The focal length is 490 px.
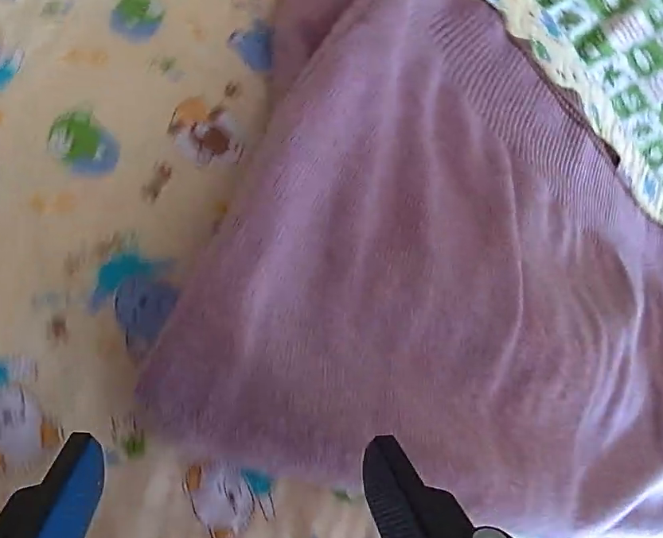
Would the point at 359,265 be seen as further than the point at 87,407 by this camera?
Yes

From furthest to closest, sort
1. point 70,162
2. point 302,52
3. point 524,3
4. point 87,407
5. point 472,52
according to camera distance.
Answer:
point 524,3
point 472,52
point 302,52
point 70,162
point 87,407

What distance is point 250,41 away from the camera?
0.22 m

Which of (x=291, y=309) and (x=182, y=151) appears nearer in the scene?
(x=291, y=309)

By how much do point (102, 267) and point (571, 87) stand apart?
1.357ft

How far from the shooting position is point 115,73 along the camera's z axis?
177 mm

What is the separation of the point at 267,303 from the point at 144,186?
0.07 m

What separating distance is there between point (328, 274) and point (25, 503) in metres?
0.13

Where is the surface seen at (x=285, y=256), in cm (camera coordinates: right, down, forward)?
(-1.5, -0.4, 16.4)

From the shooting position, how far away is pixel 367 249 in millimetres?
189

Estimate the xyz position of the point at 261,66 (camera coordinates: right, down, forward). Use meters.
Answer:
(-0.030, -0.098, 0.221)

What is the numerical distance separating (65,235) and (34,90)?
63 mm

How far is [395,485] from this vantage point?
0.311 ft

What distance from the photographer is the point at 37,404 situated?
127mm

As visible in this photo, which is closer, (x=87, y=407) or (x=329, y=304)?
(x=87, y=407)

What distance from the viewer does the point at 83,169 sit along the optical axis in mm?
159

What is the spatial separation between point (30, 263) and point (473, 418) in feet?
0.60

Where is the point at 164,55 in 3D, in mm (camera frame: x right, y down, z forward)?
(-69, -96, 193)

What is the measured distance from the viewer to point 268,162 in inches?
6.73

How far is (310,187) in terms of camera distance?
0.581 feet

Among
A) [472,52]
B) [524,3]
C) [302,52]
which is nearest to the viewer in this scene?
[302,52]

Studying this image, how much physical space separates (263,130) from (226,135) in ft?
0.06

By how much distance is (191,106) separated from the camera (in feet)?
0.64
